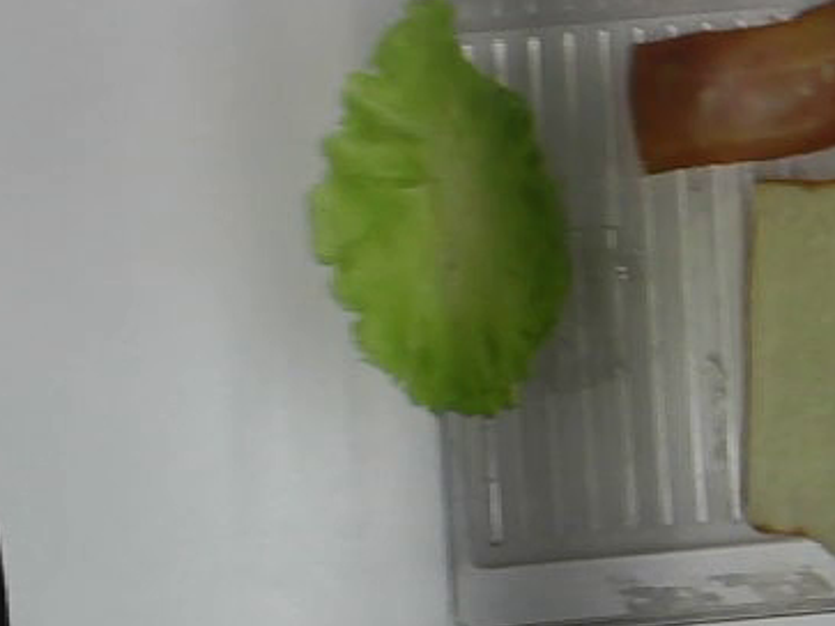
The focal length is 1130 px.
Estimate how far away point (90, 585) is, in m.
0.359
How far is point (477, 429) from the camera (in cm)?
36.4
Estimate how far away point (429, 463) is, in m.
0.363
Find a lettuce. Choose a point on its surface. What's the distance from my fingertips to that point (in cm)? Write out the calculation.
Where the fingertips would meet: pixel (429, 570), depth ≈ 12.1 cm
Lettuce: pixel (438, 212), depth ≈ 30.9 cm
Forward = object depth - fingertip depth = 30.9 - 12.1 = 18.8 cm
Right of the fingertips ≈ 0.2 cm
Down from the fingertips ≈ -4.8 cm
Straight-line distance = sqrt(forward^2 + right^2 + down^2) = sqrt(18.8^2 + 0.2^2 + (-4.8)^2) = 19.4 cm
